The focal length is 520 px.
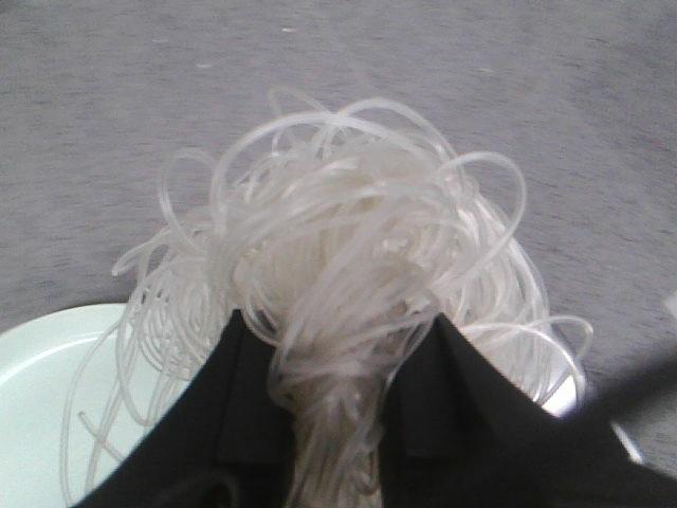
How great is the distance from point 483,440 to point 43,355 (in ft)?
0.837

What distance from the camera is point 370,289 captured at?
107 millimetres

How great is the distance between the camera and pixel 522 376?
0.276 m

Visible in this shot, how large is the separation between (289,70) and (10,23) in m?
0.189

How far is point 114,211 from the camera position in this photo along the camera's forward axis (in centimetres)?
30.9

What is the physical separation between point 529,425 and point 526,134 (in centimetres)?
34.0

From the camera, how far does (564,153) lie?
0.381 metres

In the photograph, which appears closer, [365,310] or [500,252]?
[365,310]

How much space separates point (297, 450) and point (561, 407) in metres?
0.241

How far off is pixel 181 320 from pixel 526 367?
0.179 m

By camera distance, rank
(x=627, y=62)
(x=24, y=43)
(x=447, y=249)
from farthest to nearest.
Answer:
(x=627, y=62) → (x=24, y=43) → (x=447, y=249)

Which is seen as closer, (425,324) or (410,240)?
(425,324)

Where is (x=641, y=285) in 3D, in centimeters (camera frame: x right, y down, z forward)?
(20.0, 3.6, 34.6)

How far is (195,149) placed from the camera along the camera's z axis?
1.096 ft

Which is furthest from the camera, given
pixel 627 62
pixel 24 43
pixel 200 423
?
pixel 627 62

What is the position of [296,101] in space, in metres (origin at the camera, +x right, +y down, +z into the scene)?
(-0.030, -0.090, 0.363)

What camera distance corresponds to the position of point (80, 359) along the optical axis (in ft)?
0.876

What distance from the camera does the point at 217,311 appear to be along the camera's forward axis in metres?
0.215

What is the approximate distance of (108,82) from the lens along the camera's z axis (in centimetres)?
34.5

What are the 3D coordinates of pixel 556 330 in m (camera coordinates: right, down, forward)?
(0.132, 0.061, 0.318)

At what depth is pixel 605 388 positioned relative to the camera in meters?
0.313

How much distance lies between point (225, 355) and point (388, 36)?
35.5 centimetres
